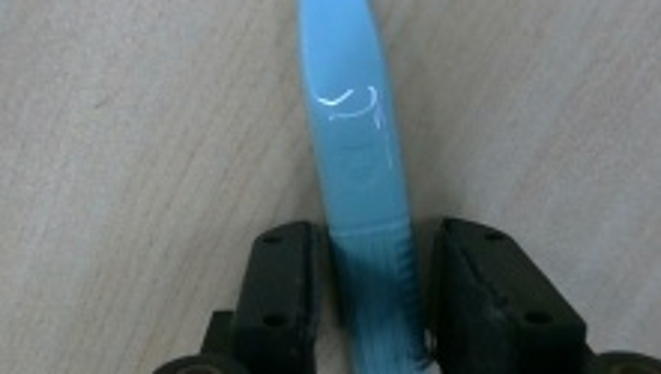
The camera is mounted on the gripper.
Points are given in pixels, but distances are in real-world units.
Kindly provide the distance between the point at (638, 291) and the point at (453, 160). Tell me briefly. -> 1.6 inches or so.
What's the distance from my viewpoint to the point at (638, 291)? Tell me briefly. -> Roughly 4.3 inches.
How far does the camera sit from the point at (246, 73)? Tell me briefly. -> Depth: 3.9 inches.
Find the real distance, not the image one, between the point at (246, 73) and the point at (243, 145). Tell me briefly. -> Estimated: 0.4 inches.
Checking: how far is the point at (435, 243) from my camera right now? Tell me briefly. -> It's roughly 3.8 inches from the lens.
